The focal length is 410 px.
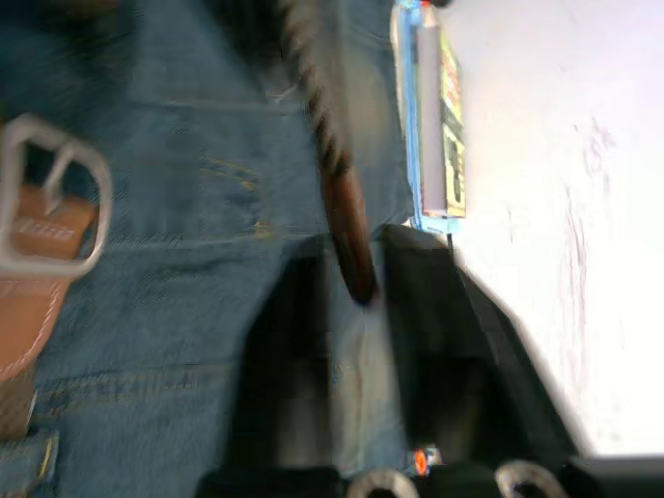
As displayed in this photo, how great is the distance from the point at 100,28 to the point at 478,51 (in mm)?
633

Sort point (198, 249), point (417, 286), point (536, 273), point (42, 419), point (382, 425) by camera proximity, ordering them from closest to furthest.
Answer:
point (417, 286)
point (42, 419)
point (198, 249)
point (382, 425)
point (536, 273)

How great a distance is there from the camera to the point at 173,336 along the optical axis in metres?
0.19

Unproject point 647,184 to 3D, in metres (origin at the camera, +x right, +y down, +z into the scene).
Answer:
(0.440, -0.085, 0.561)

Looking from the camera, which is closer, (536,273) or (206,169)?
(206,169)

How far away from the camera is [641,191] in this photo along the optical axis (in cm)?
56.4

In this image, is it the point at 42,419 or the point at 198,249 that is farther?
the point at 198,249

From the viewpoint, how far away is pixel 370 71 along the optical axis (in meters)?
0.40

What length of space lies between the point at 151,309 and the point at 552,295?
2.004 ft

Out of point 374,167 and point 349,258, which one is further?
point 374,167

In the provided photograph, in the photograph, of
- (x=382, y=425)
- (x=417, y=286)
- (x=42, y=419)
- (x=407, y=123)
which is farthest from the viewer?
(x=407, y=123)

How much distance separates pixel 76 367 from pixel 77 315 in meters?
0.02

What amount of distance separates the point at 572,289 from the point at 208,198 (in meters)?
0.59

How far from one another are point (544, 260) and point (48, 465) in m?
0.65

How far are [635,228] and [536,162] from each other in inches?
6.43

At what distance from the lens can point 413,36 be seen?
1.716ft

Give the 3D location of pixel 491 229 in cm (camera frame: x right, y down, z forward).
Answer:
(25.6, -2.5, 65.5)

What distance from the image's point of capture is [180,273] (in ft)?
0.62

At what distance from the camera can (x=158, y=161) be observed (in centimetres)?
18.4

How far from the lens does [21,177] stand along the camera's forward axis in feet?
0.42

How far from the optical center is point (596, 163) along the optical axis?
1.928 feet

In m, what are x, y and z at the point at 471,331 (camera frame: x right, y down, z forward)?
(0.022, 0.014, 0.066)

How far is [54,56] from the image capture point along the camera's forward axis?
144 millimetres
